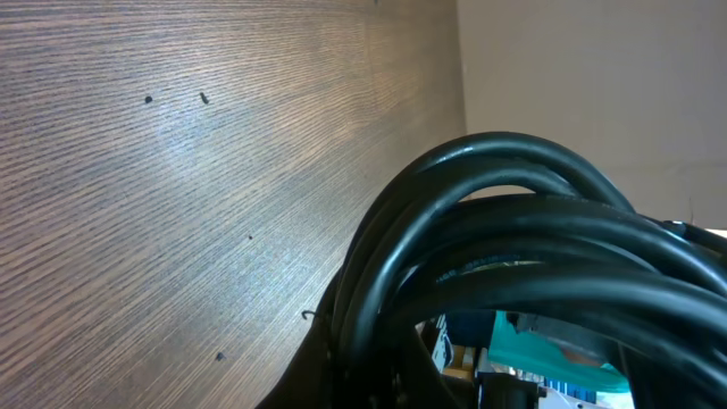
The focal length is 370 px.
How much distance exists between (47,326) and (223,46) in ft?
0.528

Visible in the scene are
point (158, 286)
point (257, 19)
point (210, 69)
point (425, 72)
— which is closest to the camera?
point (158, 286)

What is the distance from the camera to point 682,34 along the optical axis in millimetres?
625

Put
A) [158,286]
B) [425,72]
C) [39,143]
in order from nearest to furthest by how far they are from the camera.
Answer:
1. [39,143]
2. [158,286]
3. [425,72]

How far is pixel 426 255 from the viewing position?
0.089 meters

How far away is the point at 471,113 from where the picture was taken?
0.822m

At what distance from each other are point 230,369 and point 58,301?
0.108 metres

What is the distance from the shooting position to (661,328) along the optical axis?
0.249 ft

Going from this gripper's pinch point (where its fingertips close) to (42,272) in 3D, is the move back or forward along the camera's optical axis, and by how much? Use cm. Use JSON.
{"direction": "forward", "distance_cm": 4.2}

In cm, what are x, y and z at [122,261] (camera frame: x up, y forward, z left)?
(-2.5, 16.3, 10.8)

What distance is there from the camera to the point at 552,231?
0.083 m

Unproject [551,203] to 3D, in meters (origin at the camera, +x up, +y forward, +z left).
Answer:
(0.000, 0.084, -0.043)

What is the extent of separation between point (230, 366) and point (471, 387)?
14.42 inches

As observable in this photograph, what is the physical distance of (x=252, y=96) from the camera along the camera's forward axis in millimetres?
233

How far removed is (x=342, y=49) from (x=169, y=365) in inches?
10.99

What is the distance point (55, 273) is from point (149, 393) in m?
0.075

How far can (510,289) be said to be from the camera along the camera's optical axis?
0.249 ft

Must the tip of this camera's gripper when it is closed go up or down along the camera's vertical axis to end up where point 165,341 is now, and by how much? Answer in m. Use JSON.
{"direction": "down", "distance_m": 0.034}

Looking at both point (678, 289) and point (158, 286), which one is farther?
point (158, 286)

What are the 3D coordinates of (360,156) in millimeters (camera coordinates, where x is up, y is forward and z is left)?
(49, 370, 4)

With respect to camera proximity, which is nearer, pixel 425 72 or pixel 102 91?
pixel 102 91

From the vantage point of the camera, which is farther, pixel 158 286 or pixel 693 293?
pixel 158 286

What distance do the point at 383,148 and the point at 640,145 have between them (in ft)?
1.966

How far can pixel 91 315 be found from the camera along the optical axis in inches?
6.00

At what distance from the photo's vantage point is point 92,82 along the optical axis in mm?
151

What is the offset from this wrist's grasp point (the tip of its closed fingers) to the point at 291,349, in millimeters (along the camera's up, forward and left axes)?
(-74, 180, 54)

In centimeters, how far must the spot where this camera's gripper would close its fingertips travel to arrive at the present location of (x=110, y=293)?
12.7
